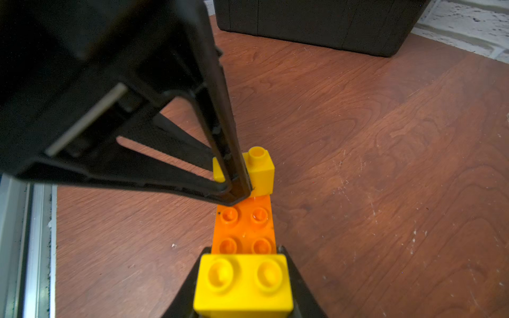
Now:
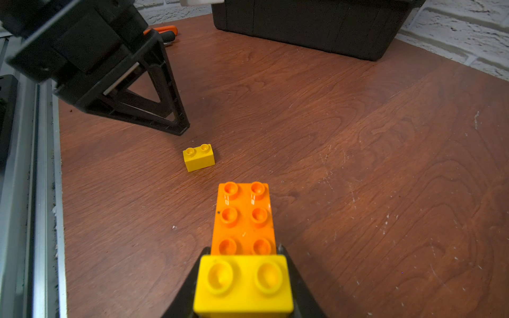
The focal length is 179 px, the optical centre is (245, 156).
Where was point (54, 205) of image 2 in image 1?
[50, 219]
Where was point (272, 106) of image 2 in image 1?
[279, 108]
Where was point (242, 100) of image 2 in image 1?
[247, 103]
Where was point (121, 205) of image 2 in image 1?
[118, 220]
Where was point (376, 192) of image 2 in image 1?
[399, 204]
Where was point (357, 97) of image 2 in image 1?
[372, 97]
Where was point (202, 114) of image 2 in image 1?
hidden
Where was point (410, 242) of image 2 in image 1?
[444, 263]
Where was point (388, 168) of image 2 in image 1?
[411, 176]
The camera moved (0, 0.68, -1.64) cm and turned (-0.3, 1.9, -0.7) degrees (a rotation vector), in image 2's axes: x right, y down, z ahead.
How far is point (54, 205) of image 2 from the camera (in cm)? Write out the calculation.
In image 1: (50, 219)
Lens distortion: small
Without the rotation = (50, 219) rotated by (0.3, -1.9, 0.7) degrees = (36, 218)
Parallax in x = 36 - 54 = -18 px
Pixels from centre = 36 - 245 = -209 px
Depth = (focal length × move right - pixels from centre × move ahead) / parallax = (179 × 0 - (-209) × (-1.64)) / (-18) = (0 - 342.76) / (-18) = -342.76 / (-18) = 19.0 cm
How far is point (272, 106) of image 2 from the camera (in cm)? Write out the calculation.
In image 1: (279, 108)
Lens distortion: small
Without the rotation = (279, 108) rotated by (0.3, -1.9, 0.7) degrees = (274, 108)
Parallax in x = 274 - 272 = 2 px, too small to triangulate
Estimated depth ≈ 26.4 cm
